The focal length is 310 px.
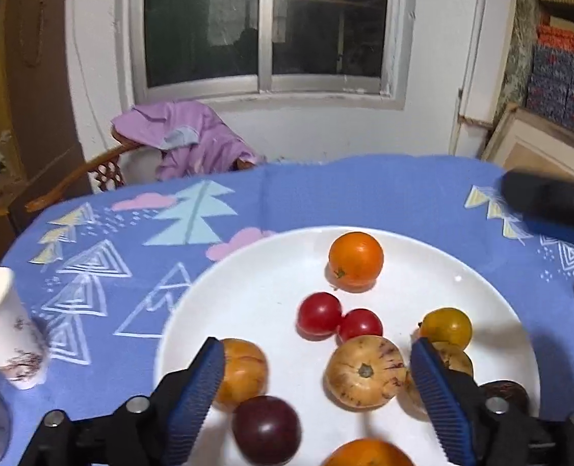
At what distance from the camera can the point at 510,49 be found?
3.312 feet

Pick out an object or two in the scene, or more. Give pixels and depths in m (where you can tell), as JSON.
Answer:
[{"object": "striped pale fruit", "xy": [365, 372], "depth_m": 0.161}, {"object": "white plate", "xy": [490, 284]}]

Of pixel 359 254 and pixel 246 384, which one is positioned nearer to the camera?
pixel 246 384

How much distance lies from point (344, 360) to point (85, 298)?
253 millimetres

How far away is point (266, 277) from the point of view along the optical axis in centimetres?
25.9

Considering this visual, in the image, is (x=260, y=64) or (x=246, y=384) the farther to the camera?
(x=260, y=64)

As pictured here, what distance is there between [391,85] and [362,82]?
13.8cm

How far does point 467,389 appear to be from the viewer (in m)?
0.07

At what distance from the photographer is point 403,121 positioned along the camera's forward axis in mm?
1269

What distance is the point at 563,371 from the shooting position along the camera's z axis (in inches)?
6.76

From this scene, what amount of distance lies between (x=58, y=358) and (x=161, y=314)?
0.359 ft

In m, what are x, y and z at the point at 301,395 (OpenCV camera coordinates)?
(0.008, 0.103, 0.181)

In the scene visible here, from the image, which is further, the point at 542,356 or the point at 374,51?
the point at 374,51

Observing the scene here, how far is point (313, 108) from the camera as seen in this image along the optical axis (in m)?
1.21

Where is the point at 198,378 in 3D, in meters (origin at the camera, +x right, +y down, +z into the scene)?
(-0.029, 0.045, 0.088)

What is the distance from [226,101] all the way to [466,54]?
3.499 feet

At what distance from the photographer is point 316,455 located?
0.15 m

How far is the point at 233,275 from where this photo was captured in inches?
9.77
